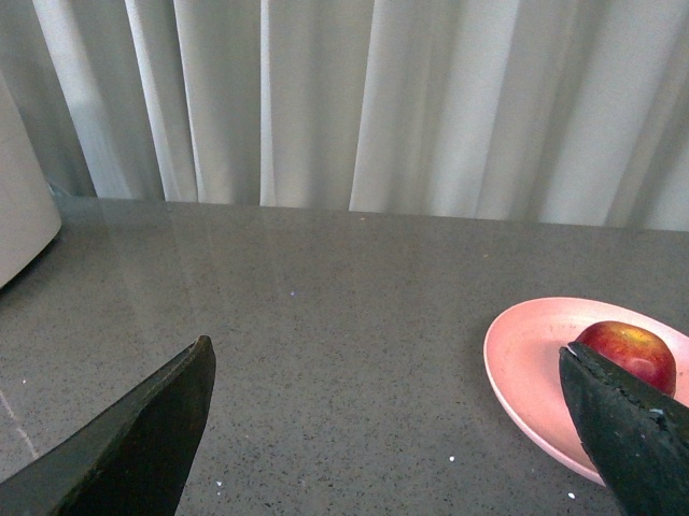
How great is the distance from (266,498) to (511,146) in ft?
1.893

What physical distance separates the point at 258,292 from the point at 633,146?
1.910ft

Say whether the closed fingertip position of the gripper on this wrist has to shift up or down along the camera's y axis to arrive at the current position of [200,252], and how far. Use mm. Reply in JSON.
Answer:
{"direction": "up", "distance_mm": 39}

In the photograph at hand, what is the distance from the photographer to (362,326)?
47.8 centimetres

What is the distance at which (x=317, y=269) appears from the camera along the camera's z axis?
0.579 m

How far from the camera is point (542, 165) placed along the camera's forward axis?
679mm

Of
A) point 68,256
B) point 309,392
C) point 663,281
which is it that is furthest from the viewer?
point 68,256

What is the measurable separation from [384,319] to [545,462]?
0.211m

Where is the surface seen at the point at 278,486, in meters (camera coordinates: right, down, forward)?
(-0.049, 0.167, 0.321)

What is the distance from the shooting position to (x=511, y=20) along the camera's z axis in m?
0.546

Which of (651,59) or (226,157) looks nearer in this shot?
(651,59)

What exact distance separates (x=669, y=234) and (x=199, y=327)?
2.323 feet

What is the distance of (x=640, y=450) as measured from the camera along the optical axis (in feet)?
0.248

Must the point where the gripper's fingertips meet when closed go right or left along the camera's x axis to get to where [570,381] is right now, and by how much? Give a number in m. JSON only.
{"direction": "right", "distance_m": 0.042}

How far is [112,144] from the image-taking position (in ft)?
2.319

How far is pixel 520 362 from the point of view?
16.80 inches

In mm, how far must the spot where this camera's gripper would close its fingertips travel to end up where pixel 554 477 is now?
309

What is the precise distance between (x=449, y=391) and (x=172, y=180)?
0.581 m

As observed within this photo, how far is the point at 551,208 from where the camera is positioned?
27.83 inches

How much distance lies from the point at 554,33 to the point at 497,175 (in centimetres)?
20.3

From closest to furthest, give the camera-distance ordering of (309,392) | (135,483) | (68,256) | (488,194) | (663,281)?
(135,483) < (309,392) < (663,281) < (68,256) < (488,194)

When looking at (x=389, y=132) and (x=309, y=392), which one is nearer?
(x=309, y=392)

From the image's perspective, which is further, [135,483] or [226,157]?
[226,157]

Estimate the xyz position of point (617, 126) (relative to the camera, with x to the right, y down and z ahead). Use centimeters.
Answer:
(39.4, -19.8, 61.2)

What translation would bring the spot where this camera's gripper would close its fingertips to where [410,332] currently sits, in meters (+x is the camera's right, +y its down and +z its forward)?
(0.064, 0.054, 0.367)

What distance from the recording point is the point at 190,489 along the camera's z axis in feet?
1.043

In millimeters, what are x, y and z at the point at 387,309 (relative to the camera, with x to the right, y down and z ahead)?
(51, 53, 505)
